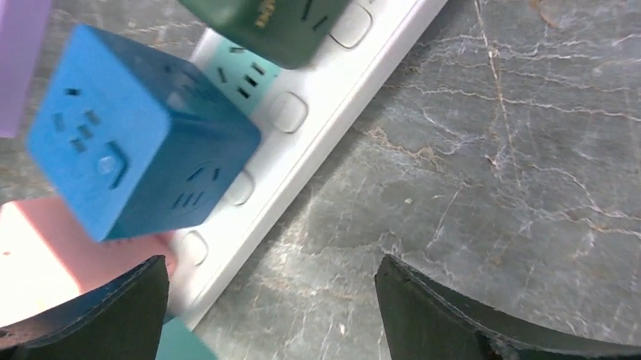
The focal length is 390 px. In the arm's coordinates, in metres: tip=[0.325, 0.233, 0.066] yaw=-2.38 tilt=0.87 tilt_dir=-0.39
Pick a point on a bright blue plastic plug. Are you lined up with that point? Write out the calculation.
Bright blue plastic plug: at (143, 142)
Where the gripper would land if lowered straight down: (323, 239)
Gap right in the image ≈ -0.031 m
Gap up in the image ≈ 0.044 m
Image right, in the arm's axes = (cos(yaw), sin(yaw)) = (cos(-2.38), sin(-2.38)) = (-0.724, -0.690)
Image up, in the arm's axes = (-sin(yaw), cos(yaw)) = (0.690, -0.724)
Move = gap right × image right + gap up × image up = -0.031 × (-0.724, -0.690) + 0.044 × (0.690, -0.724) = (0.053, -0.010) m
Goal = tip + move = (0.325, 0.233) + (0.053, -0.010) = (0.378, 0.223) m
Length of the move = √(0.053² + (-0.010)²) = 0.054 m
Lined up (within 0.02 m)? 0.054 ≥ 0.02, so no
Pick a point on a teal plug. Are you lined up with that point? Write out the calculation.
Teal plug: at (186, 358)
Where the gripper would land if lowered straight down: (323, 239)
Gap right in the image ≈ -0.048 m
Gap up in the image ≈ -0.052 m
Image right, in the arm's axes = (cos(yaw), sin(yaw)) = (cos(-2.38), sin(-2.38)) = (-0.724, -0.690)
Image up, in the arm's axes = (-sin(yaw), cos(yaw)) = (0.690, -0.724)
Move = gap right × image right + gap up × image up = -0.048 × (-0.724, -0.690) + (-0.052) × (0.690, -0.724) = (-0.001, 0.071) m
Goal = tip + move = (0.325, 0.233) + (-0.001, 0.071) = (0.324, 0.304) m
Length of the move = √((-0.001)² + 0.071²) = 0.071 m
Lined up (within 0.02 m)? 0.071 ≥ 0.02, so no
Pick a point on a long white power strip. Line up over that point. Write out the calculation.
Long white power strip: at (316, 97)
Where the gripper would land if lowered straight down: (323, 239)
Gap right in the image ≈ 0.007 m
Gap up in the image ≈ 0.065 m
Image right, in the arm's axes = (cos(yaw), sin(yaw)) = (cos(-2.38), sin(-2.38)) = (-0.724, -0.690)
Image up, in the arm's axes = (-sin(yaw), cos(yaw)) = (0.690, -0.724)
Move = gap right × image right + gap up × image up = 0.007 × (-0.724, -0.690) + 0.065 × (0.690, -0.724) = (0.040, -0.052) m
Goal = tip + move = (0.325, 0.233) + (0.040, -0.052) = (0.365, 0.181) m
Length of the move = √(0.040² + (-0.052)²) = 0.066 m
Lined up to begin with (within 0.02 m)? 0.066 ≥ 0.02, so no
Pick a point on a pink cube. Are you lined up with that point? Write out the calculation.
Pink cube: at (44, 263)
Where the gripper would land if lowered straight down: (323, 239)
Gap right in the image ≈ -0.092 m
Gap up in the image ≈ -0.004 m
Image right, in the arm's axes = (cos(yaw), sin(yaw)) = (cos(-2.38), sin(-2.38)) = (-0.724, -0.690)
Image up, in the arm's axes = (-sin(yaw), cos(yaw)) = (0.690, -0.724)
Move = gap right × image right + gap up × image up = -0.092 × (-0.724, -0.690) + (-0.004) × (0.690, -0.724) = (0.064, 0.066) m
Goal = tip + move = (0.325, 0.233) + (0.064, 0.066) = (0.389, 0.299) m
Length of the move = √(0.064² + 0.066²) = 0.092 m
Lined up (within 0.02 m)? 0.092 ≥ 0.02, so no
